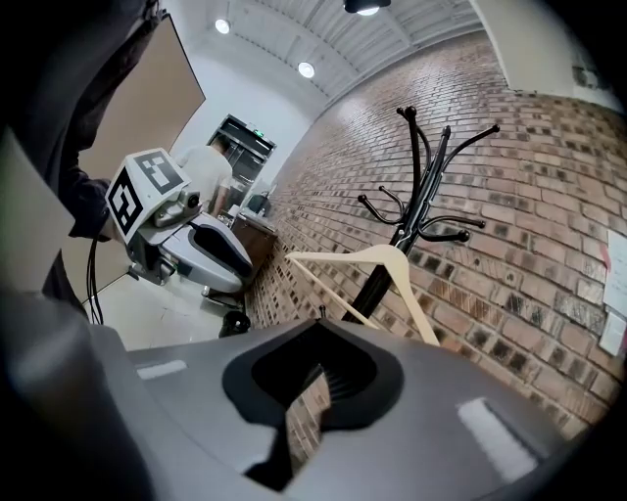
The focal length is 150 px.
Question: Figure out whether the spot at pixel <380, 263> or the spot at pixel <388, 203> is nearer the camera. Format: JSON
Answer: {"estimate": "spot at pixel <380, 263>"}

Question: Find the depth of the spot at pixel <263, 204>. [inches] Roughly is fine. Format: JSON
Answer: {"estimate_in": 97}

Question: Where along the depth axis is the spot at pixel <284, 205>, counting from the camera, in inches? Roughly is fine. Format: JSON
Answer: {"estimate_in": 80}

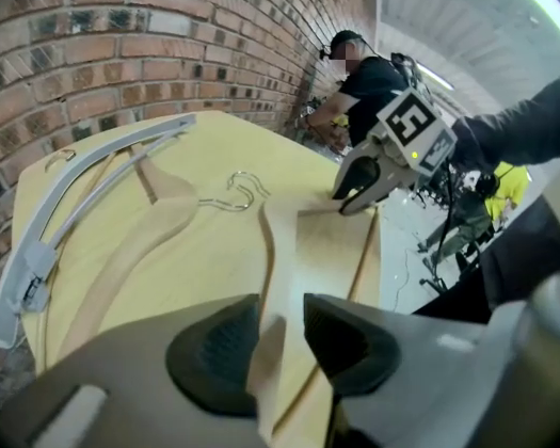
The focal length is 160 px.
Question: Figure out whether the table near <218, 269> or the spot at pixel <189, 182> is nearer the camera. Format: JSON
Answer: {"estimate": "table near <218, 269>"}

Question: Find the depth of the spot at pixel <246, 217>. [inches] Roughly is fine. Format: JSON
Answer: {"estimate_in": 7}

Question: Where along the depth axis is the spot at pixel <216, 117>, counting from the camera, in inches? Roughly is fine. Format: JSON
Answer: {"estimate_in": 17}

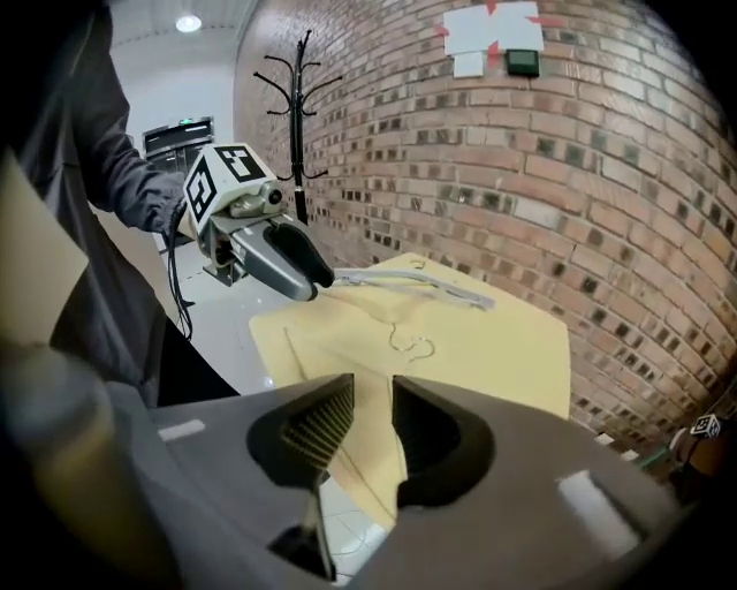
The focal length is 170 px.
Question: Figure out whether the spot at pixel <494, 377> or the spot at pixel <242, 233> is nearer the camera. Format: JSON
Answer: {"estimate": "spot at pixel <242, 233>"}

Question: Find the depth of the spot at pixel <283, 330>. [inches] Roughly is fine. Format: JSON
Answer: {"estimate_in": 13}

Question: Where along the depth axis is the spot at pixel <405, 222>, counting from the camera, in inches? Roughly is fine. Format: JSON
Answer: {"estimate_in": 26}

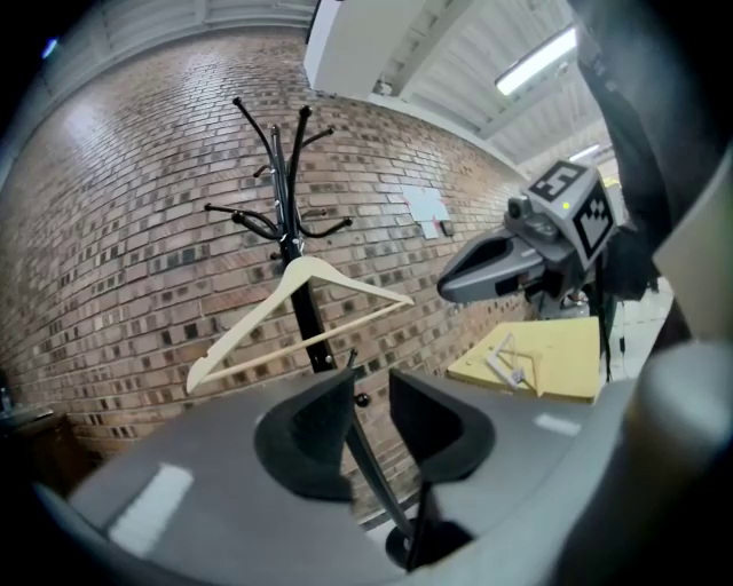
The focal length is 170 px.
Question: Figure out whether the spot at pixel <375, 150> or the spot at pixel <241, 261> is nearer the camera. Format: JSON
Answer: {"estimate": "spot at pixel <241, 261>"}

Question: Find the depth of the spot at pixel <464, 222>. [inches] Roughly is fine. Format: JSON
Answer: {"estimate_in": 38}

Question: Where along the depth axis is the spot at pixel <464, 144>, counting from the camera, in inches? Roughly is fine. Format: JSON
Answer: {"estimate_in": 50}

